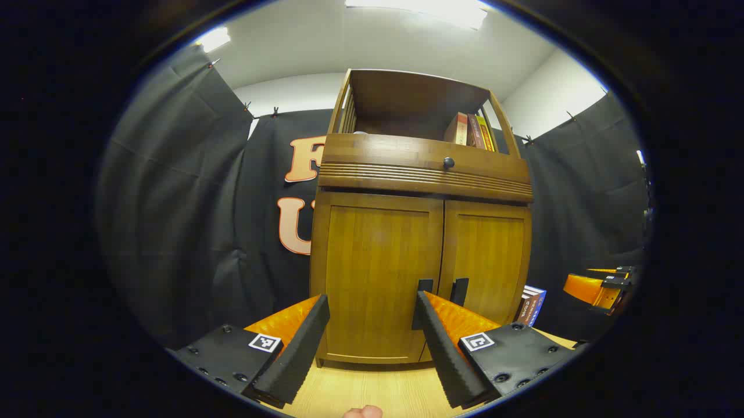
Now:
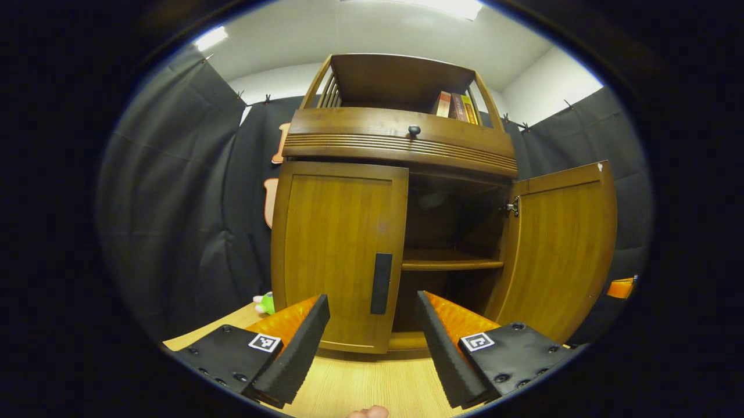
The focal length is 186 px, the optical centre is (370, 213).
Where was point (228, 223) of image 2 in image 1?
[240, 242]
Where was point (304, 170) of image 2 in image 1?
[342, 201]
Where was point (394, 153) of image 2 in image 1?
[430, 185]
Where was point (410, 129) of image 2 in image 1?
[445, 161]
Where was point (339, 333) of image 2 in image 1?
[376, 348]
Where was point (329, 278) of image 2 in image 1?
[370, 304]
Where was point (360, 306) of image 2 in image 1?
[399, 324]
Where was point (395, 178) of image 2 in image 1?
[432, 210]
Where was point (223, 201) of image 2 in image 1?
[234, 219]
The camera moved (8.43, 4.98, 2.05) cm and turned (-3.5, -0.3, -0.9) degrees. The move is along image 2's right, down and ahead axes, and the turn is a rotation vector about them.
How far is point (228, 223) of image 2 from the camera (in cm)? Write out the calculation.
Match in image 1: (240, 242)
Lens distortion: too large to triangulate
Depth ≈ 78.7 cm
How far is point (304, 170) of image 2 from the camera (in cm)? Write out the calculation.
Match in image 1: (342, 201)
Lens distortion: too large to triangulate
Depth ≈ 36.7 cm
